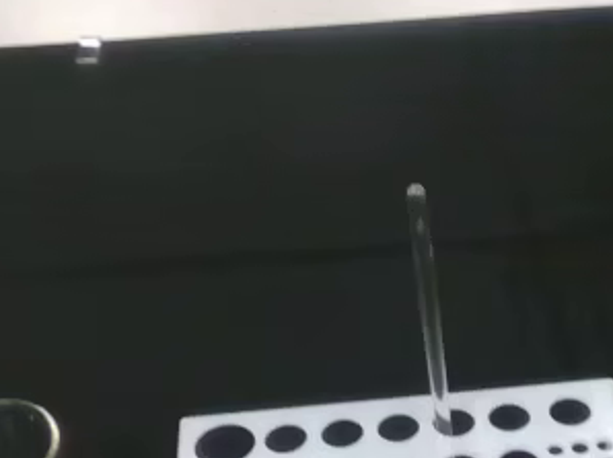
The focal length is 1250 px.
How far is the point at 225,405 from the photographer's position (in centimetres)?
78.3

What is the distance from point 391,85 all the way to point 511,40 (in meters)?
0.132

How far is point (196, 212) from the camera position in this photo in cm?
95.0

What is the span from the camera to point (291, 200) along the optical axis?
3.127ft

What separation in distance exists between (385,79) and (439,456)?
53.2cm

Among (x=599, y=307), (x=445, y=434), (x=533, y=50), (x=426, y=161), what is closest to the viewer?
(x=445, y=434)

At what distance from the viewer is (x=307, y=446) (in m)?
0.628

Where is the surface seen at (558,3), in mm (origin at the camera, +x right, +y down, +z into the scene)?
(531, -479, 2629)

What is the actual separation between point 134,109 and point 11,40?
1656 millimetres

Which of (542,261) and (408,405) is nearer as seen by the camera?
(408,405)

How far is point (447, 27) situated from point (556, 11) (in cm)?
10.7

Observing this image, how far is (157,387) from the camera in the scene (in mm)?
802

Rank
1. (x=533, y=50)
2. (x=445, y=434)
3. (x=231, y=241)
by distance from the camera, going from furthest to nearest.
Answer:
(x=533, y=50), (x=231, y=241), (x=445, y=434)

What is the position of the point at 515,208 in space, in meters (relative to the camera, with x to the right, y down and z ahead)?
(0.155, -0.016, 0.925)

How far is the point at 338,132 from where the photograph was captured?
1.024m

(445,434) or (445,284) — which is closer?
(445,434)

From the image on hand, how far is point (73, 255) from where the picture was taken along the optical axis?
918 mm

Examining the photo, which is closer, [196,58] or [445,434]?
[445,434]

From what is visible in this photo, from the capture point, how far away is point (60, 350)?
838 millimetres

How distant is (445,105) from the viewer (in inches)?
41.24

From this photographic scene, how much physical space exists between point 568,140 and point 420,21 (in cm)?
24.0

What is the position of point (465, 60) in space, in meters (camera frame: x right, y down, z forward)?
(0.140, -0.149, 1.104)

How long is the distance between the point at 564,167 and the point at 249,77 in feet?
0.982
